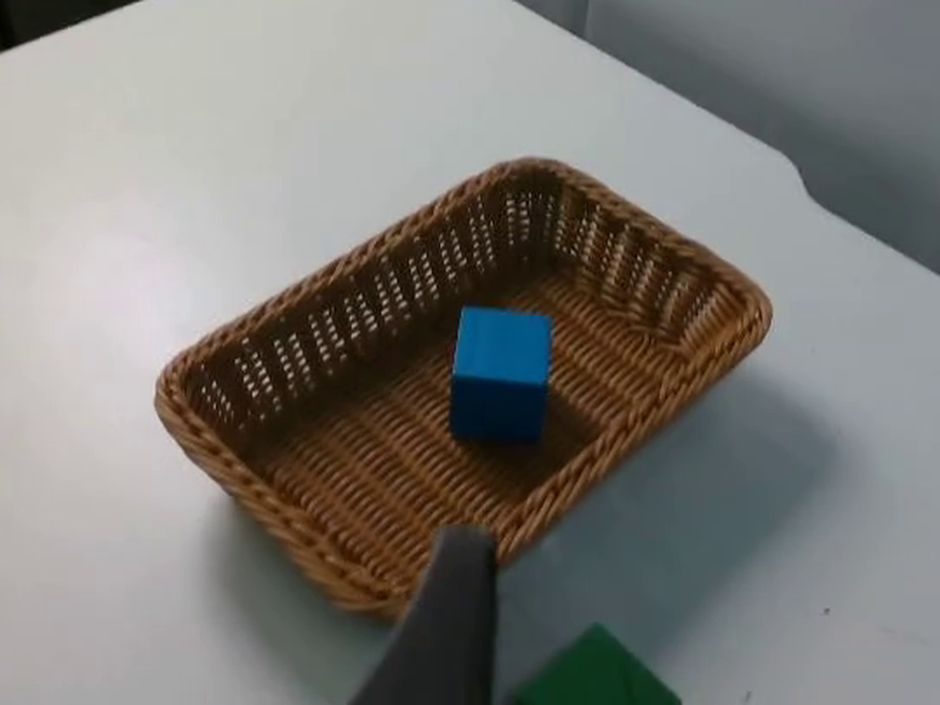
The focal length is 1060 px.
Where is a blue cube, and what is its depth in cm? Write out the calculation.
Location: (502, 375)
Endpoints: (495, 440), (506, 308)
Apparent span = √((506 - 495)² + (440 - 308)²) = 132 px
Real span ≈ 7.2 cm
Depth = focal length · real span / apparent span = 1060 · 7.2 / 132 = 57.8 cm
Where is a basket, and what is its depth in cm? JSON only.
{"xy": [181, 394], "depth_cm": 52.0}
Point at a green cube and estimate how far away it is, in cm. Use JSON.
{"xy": [597, 676], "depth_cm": 44.4}
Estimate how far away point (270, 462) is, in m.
0.563
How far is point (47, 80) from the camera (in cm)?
81.5
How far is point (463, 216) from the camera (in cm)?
64.0
